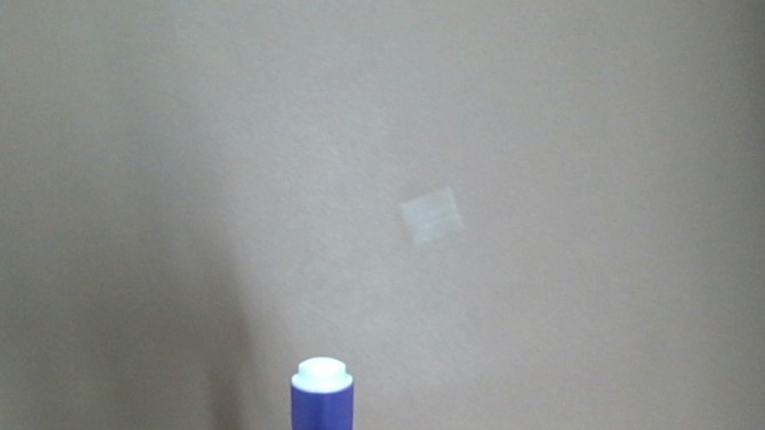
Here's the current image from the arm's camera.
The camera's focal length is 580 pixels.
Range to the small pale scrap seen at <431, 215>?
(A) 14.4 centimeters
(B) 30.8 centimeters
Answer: (B)
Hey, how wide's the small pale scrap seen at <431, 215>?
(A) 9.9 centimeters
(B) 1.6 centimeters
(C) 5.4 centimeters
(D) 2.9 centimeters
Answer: (D)
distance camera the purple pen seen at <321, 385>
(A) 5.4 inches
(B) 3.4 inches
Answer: (A)
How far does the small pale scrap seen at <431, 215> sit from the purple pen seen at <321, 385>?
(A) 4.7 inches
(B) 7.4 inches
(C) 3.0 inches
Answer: (B)
